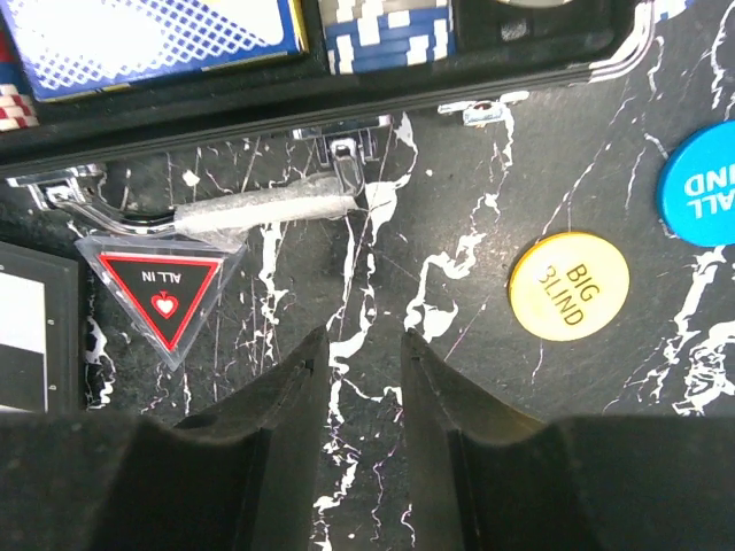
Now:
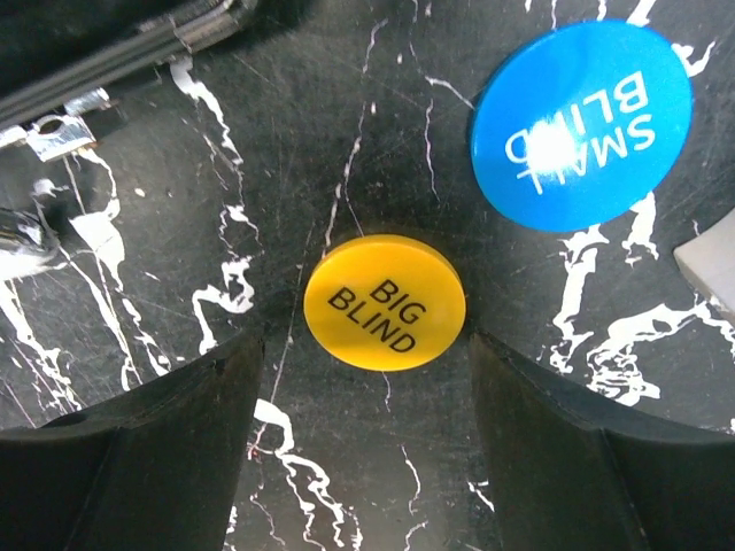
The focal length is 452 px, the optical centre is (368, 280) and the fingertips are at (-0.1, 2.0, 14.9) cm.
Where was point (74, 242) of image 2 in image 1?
[357, 201]
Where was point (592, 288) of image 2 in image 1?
[707, 295]
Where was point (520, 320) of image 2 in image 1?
[653, 314]
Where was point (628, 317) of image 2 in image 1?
[725, 322]
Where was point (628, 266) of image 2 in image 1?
[732, 282]
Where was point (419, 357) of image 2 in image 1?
[580, 331]
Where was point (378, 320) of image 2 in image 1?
[564, 295]
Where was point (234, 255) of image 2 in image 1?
[474, 231]
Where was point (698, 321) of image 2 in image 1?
out of view
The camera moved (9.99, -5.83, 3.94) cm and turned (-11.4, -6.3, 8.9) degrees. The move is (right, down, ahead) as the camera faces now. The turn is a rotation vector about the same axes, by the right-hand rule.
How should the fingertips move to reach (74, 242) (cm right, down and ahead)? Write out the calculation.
Same point in image 1: (357, 201)
Lens distortion: small
Corrected for the turn = (357, 201) rotated by (11.4, 6.3, -8.9) degrees = (387, 103)
Shift in x = 387 - 74 = 313 px
Pixels from centre = 387 - 368 = 19 px
Depth = (focal length * move right - pixels from centre * move ahead) / shift = (452 * 9.99 - 19 * 3.94) / 313 = (4515.48 - 74.86) / 313 = 4440.62 / 313 = 14.2 cm
Right of the camera ≈ -9.4 cm
Down from the camera ≈ -1.2 cm
From the fingertips = (right, down, depth) - fingertips = (-9.4, -1.2, 14.2) - (-0.1, 2.0, 14.9) = (-9.3, -3.2, -0.7) cm
If I closed now, would that point be between the fingertips? no
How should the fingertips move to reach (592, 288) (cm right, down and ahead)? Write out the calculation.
Same point in image 1: (707, 295)
Lens distortion: small
Corrected for the turn = (707, 295) rotated by (11.4, 6.3, -8.9) degrees = (793, 138)
Shift in x = 793 - 592 = 201 px
Pixels from centre = 793 - 368 = 425 px
Depth = (focal length * move right - pixels from centre * move ahead) / shift = (452 * 9.99 - 425 * 3.94) / 201 = (4515.48 - 1674.5) / 201 = 2840.98 / 201 = 14.1 cm
Right of the camera = (x - centre x) * depth / focal length = (592 - 368) * 14.1 / 452 = 7.0 cm
Down from the camera = (y - centre y) * depth / focal length = (288 - 280) * 14.1 / 452 = 0.2 cm
From the fingertips = (right, down, depth) - fingertips = (7.0, 0.2, 14.1) - (-0.1, 2.0, 14.9) = (7.1, -1.8, -0.8) cm
If I closed now, would that point be between the fingertips? no
